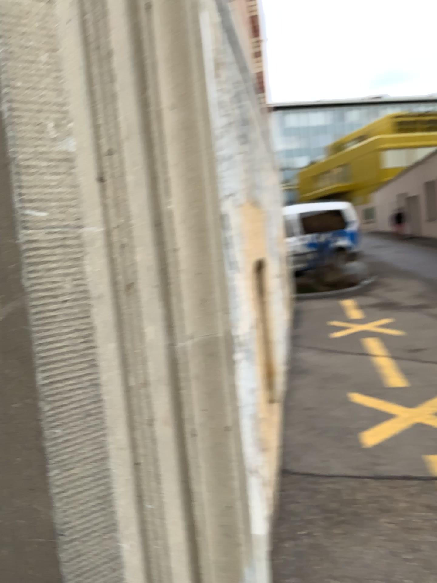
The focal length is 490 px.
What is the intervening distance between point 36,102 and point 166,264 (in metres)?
0.20

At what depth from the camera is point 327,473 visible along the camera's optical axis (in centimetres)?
277

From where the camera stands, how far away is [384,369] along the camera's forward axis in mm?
4551

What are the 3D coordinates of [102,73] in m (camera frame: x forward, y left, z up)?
(0.42, 0.10, 0.18)

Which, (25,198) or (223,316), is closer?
(25,198)

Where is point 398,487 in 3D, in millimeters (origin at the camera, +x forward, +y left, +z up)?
(2580, -956, -1068)

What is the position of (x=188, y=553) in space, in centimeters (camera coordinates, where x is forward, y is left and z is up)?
(49, 3, -27)

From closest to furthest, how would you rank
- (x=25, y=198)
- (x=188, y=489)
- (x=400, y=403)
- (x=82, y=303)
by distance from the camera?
1. (x=25, y=198)
2. (x=82, y=303)
3. (x=188, y=489)
4. (x=400, y=403)

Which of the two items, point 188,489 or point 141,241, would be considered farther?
point 188,489

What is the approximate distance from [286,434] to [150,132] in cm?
309

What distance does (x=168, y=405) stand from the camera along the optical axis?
0.48m

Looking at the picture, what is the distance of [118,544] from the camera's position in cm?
38

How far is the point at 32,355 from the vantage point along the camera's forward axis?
0.35 meters

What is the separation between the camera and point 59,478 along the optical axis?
1.18 ft

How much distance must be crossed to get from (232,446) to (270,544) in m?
1.89

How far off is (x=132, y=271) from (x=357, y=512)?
2381 mm

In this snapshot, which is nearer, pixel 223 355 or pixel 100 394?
pixel 100 394

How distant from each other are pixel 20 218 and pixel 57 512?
0.70 ft

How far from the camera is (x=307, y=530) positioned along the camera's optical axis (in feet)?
7.44

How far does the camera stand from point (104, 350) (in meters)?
0.39

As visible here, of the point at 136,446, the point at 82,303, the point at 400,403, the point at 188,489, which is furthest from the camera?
the point at 400,403

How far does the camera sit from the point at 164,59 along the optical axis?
0.50 metres

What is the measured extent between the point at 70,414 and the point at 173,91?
13.1 inches
